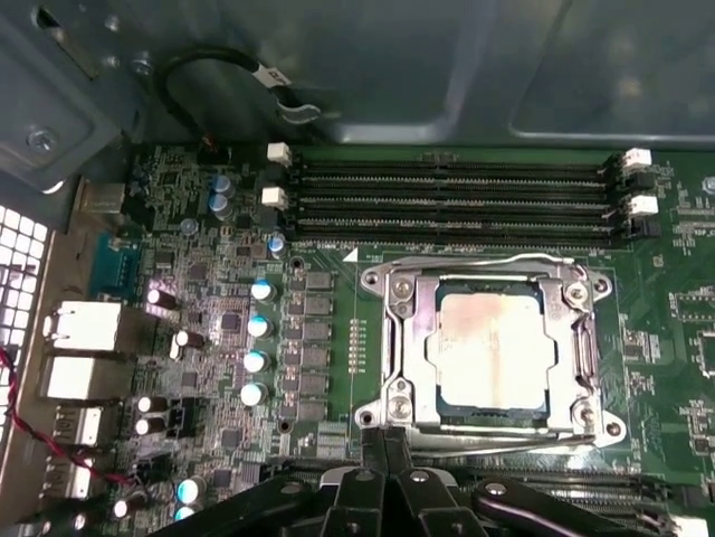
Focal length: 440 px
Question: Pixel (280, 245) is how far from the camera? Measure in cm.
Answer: 18 centimetres from the camera.

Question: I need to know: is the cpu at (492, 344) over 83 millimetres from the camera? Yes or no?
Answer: Yes

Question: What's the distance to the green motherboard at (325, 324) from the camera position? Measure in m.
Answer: 0.18 metres.

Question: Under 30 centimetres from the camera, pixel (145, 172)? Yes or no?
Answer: Yes

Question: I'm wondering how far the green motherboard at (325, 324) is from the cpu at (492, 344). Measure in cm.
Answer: I'd say 7 centimetres.

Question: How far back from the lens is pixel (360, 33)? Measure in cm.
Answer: I'd say 14 centimetres.

